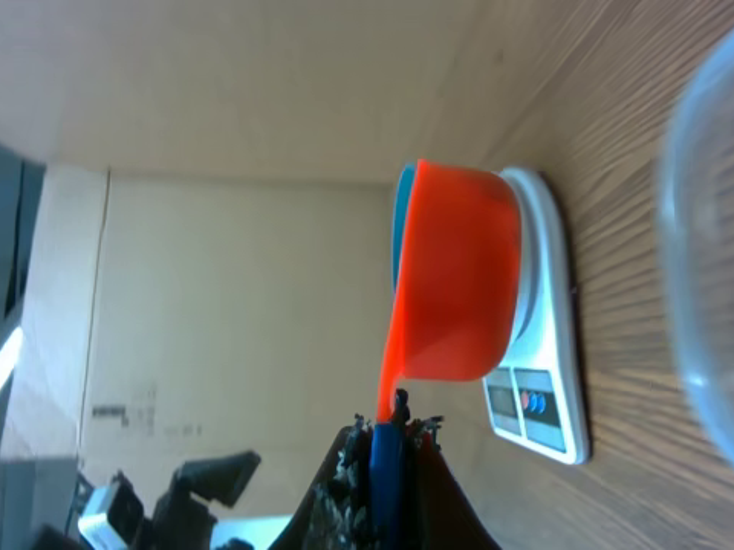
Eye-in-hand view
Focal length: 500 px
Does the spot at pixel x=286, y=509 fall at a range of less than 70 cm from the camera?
no
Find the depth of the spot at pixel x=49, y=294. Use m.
The depth is 1.111 m.
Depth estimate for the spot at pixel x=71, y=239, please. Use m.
Estimated at 1.123 m.
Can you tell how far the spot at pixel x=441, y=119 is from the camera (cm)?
Roughly 69.9 cm from the viewpoint.
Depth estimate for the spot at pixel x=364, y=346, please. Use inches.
Depth: 46.6 in.
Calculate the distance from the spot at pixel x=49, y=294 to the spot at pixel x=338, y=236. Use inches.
That's roughly 25.0 in.
